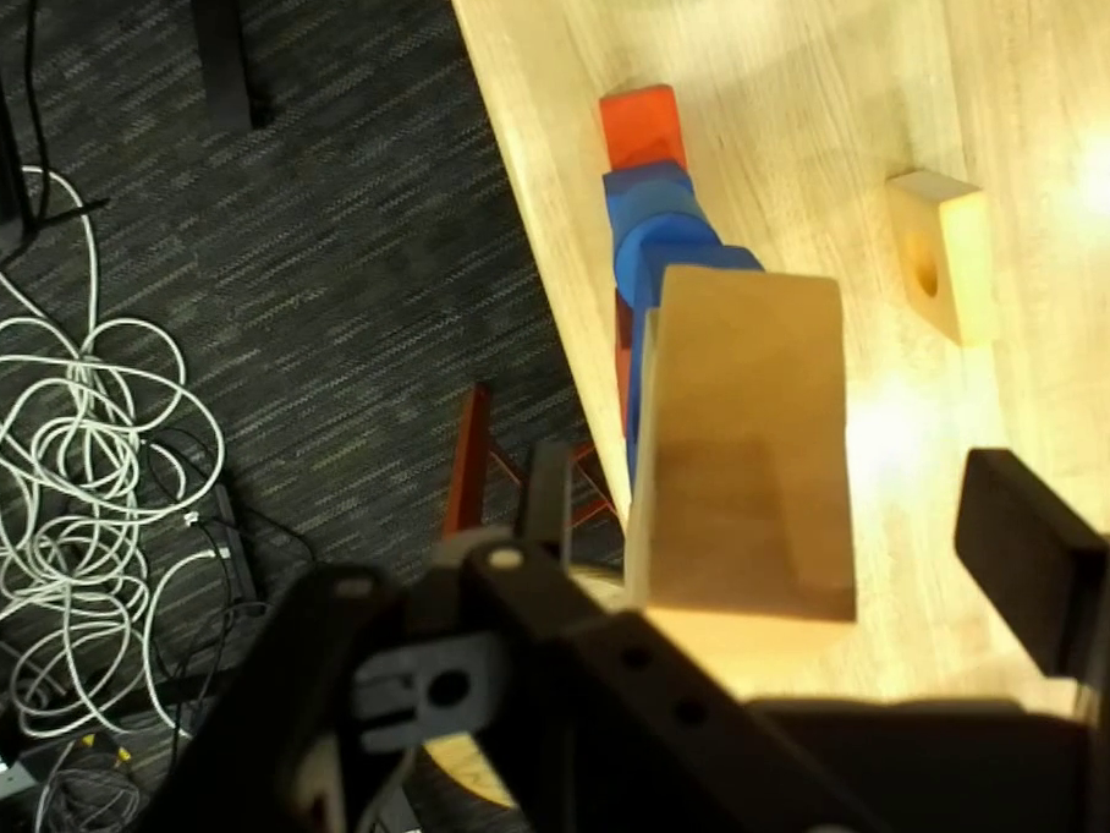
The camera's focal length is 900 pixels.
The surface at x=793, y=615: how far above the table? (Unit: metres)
0.356m.
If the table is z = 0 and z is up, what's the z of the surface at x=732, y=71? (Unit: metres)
0.000m.
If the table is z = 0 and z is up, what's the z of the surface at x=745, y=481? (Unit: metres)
0.337m.
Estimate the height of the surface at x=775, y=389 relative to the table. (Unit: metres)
0.322m.
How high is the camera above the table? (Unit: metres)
0.487m.
